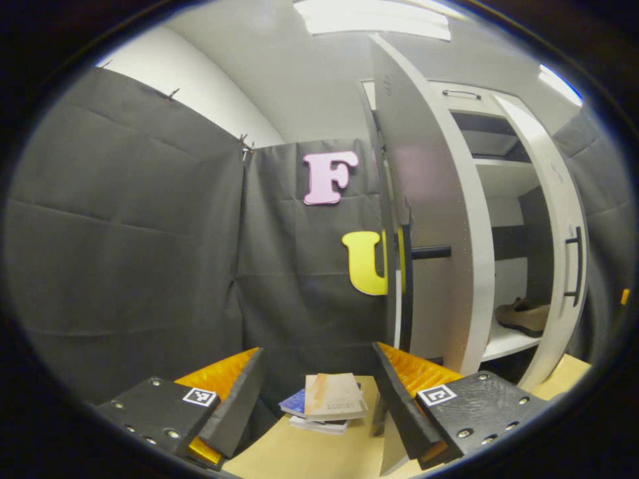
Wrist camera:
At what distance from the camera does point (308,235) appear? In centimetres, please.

Roughly 107.4 cm.

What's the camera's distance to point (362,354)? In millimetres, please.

Point (362,354) sits about 915 mm away.

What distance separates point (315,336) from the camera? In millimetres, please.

Around 952 mm.

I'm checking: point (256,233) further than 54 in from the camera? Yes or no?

No

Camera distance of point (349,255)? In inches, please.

That's 40.5 in.

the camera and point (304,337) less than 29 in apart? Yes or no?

No

